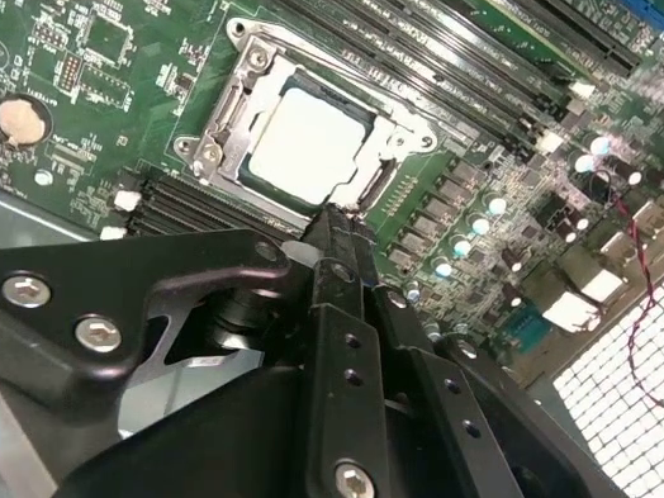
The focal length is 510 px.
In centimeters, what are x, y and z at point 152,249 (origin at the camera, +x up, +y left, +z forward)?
(0.0, 3.3, 9.0)

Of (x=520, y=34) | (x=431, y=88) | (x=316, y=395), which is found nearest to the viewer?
(x=316, y=395)

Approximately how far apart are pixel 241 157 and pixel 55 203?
9.6cm

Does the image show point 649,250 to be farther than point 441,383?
Yes

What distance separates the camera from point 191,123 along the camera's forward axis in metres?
0.220

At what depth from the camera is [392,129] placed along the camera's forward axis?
220 mm

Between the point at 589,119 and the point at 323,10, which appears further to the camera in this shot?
the point at 589,119

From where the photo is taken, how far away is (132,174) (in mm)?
214

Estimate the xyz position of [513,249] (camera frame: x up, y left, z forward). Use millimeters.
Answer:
(0, -92, 261)

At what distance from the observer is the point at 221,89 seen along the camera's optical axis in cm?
21.3

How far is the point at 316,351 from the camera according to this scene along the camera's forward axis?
0.085 meters

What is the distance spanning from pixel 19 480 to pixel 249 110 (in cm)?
17.4

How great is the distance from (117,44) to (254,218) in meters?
0.094

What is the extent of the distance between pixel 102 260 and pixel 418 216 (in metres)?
0.182

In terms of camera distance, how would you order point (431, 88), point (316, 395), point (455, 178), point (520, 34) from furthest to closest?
point (455, 178) > point (431, 88) > point (520, 34) > point (316, 395)

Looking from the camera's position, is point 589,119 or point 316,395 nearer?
point 316,395

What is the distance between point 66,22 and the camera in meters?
0.197

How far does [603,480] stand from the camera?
0.298 ft

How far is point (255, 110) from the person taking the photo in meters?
0.212

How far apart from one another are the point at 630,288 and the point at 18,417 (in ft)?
0.833

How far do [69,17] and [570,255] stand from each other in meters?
0.251

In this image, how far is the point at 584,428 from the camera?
9.03 inches

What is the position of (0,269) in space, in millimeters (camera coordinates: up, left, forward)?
(-3, 47, 68)
